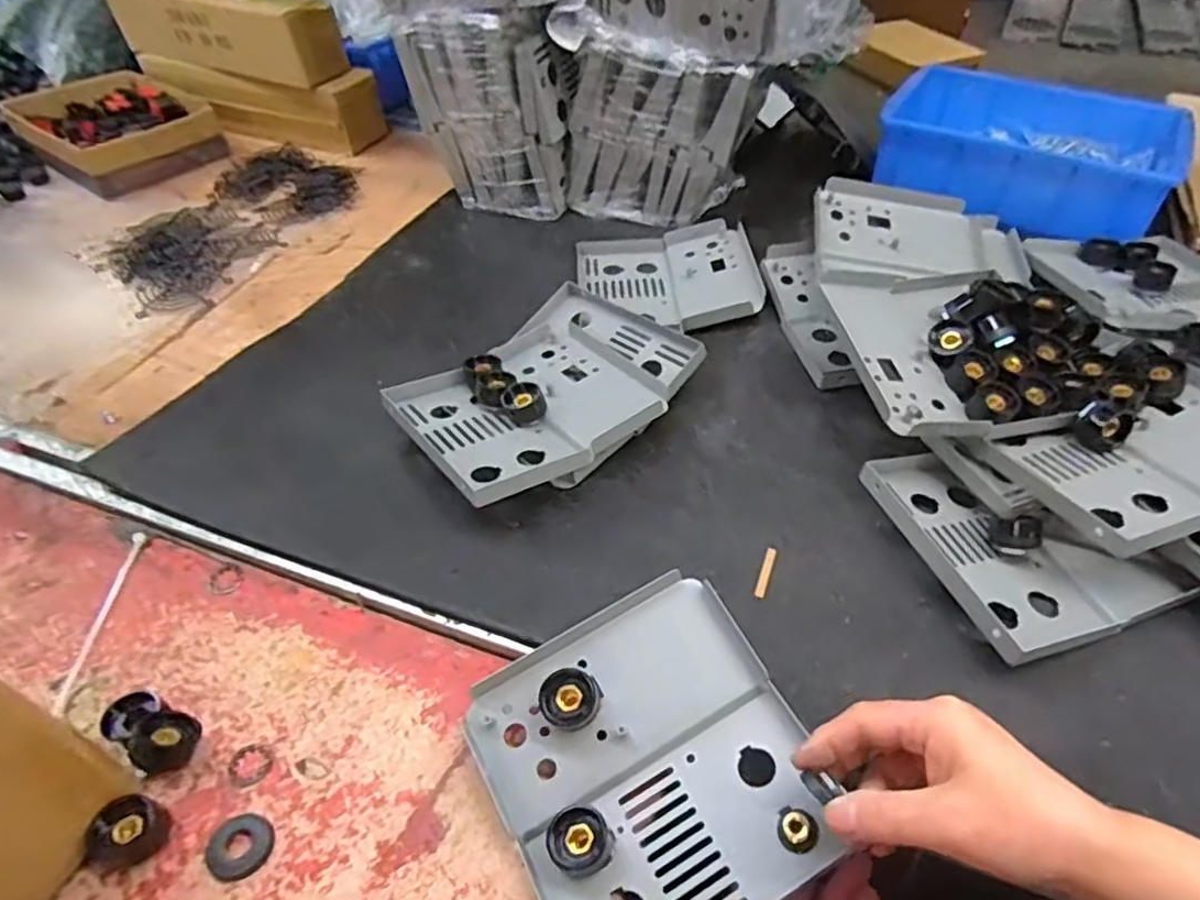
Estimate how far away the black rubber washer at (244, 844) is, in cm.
36.0
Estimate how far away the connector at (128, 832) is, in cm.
35.4
